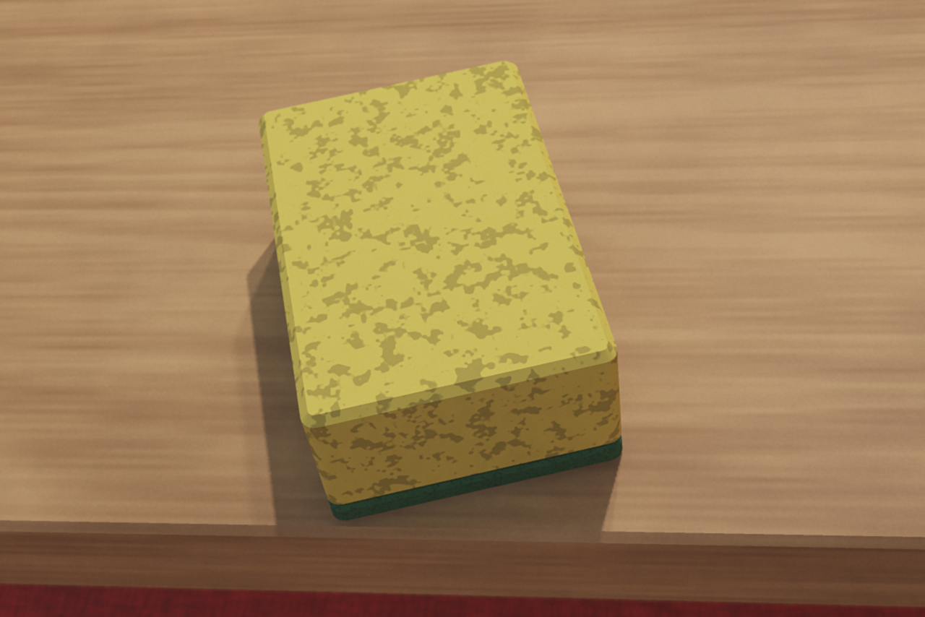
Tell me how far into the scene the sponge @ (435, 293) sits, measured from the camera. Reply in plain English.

In this image, the depth of the sponge @ (435, 293) is roughly 326mm.

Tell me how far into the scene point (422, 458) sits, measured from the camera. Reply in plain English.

In this image, the depth of point (422, 458) is roughly 322mm.

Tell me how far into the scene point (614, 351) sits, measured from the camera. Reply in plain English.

In this image, the depth of point (614, 351) is roughly 310mm.

